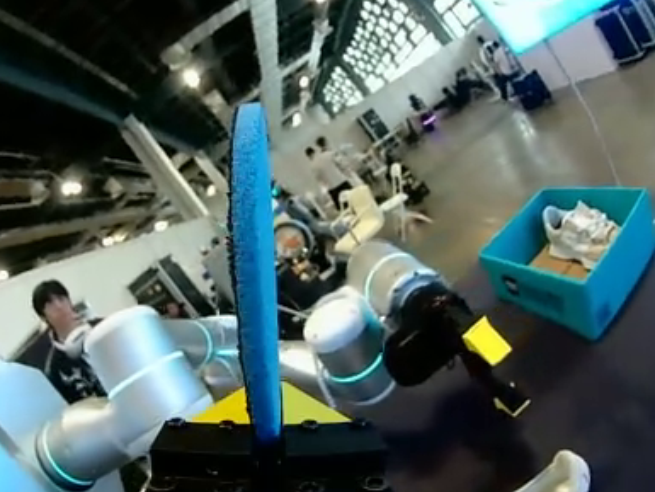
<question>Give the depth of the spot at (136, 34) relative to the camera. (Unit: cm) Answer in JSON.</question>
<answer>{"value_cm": 403.0}</answer>
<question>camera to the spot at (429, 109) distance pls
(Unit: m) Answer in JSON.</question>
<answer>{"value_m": 7.188}</answer>
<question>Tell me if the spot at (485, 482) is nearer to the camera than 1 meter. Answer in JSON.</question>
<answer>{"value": true}</answer>
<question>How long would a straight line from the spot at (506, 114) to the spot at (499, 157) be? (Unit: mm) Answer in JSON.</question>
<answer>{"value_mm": 2103}</answer>
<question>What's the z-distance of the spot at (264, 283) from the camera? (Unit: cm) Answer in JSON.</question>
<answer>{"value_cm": 7.5}</answer>
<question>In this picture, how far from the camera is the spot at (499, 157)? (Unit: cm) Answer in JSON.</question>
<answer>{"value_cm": 430.4}</answer>
